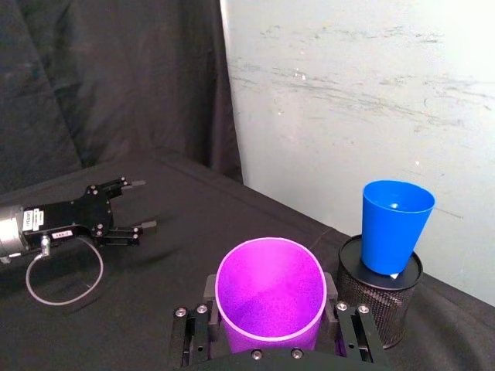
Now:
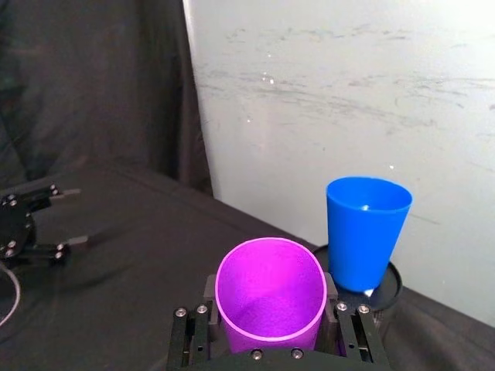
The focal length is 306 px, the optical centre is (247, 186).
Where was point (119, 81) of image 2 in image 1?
[161, 76]
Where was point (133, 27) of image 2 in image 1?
[174, 25]
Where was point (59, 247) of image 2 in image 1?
[135, 230]
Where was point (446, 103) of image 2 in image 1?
[474, 105]
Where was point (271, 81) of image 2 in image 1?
[303, 77]
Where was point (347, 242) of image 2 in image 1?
[379, 235]
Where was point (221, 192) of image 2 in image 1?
[251, 179]
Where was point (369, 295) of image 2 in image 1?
[394, 278]
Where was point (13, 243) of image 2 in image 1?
[101, 225]
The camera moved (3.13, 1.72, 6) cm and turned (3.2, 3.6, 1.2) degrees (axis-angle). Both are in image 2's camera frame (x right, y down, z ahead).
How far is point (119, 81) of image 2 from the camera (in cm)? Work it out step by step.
Match in image 1: (161, 76)
Lens distortion: small
With the camera's turn undone = (161, 76) rotated by (-3.2, -3.6, -1.2) degrees = (140, 95)
Shift in x = 140 - 119 = 21 px
Pixels from centre = 140 - 247 = -107 px
Depth = (focal length * move right - pixels from centre * move ahead) / shift = (306 * 3.13 - (-107) * 6) / 21 = (957.78 - (-642)) / 21 = 1599.78 / 21 = 76.2 cm
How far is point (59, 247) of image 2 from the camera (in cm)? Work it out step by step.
Match in image 1: (135, 230)
Lens distortion: small
With the camera's turn undone = (135, 230) rotated by (-3.2, -3.6, -1.2) degrees = (113, 252)
Shift in x = 113 - 59 = 54 px
Pixels from centre = 113 - 247 = -134 px
Depth = (focal length * move right - pixels from centre * move ahead) / shift = (306 * 3.13 - (-134) * 6) / 54 = (957.78 - (-804)) / 54 = 1761.78 / 54 = 32.6 cm
